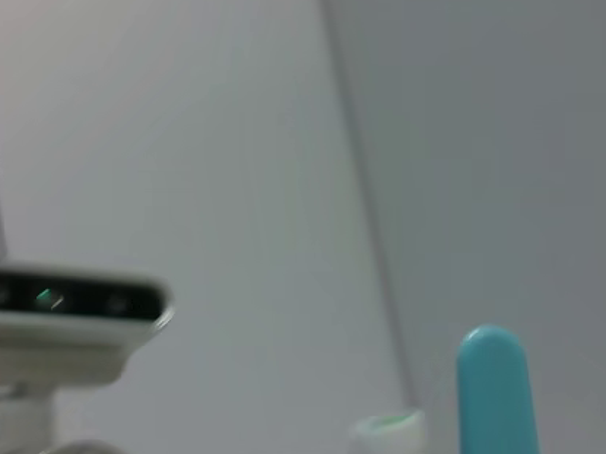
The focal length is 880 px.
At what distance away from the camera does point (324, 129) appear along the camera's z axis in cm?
89.1

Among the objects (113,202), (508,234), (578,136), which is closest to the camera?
(578,136)

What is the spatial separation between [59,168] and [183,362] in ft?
0.695

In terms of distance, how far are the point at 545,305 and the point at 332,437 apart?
0.278m

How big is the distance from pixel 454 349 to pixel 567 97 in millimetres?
267

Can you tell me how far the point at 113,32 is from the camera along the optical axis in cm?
83.3

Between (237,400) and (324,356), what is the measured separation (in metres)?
0.097

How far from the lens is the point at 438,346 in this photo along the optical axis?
0.817 meters

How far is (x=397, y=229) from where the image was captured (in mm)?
841

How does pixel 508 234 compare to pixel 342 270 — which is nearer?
pixel 508 234

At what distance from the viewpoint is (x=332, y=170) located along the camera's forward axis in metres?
0.889

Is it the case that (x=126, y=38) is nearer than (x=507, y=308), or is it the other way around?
(x=507, y=308)

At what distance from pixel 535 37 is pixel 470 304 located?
0.238 metres

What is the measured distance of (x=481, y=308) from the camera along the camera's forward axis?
2.470ft

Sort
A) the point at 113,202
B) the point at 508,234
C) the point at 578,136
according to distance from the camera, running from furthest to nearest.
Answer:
the point at 113,202
the point at 508,234
the point at 578,136

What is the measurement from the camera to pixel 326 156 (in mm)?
889

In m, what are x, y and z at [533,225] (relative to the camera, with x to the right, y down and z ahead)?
(0.176, -0.001, 0.679)

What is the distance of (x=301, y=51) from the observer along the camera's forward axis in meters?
0.892

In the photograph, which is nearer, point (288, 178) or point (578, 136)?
point (578, 136)

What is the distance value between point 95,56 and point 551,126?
423mm

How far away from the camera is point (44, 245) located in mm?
796

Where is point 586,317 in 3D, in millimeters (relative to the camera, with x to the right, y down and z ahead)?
(206, 66, 648)

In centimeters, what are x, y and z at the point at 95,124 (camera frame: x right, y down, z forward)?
(-19.2, -9.5, 82.0)
